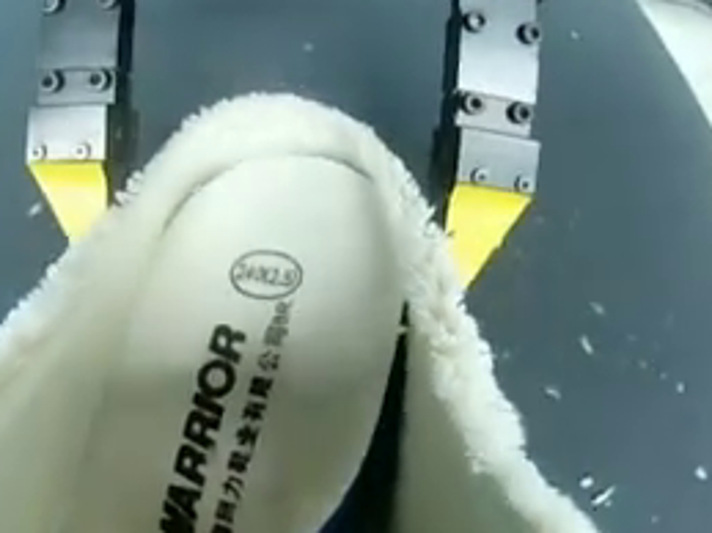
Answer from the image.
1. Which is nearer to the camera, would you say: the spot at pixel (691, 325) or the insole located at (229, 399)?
The insole located at (229, 399) is closer to the camera.
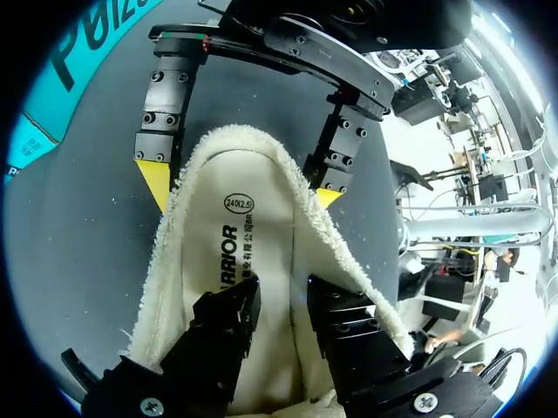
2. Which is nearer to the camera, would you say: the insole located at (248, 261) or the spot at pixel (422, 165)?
The insole located at (248, 261) is closer to the camera.
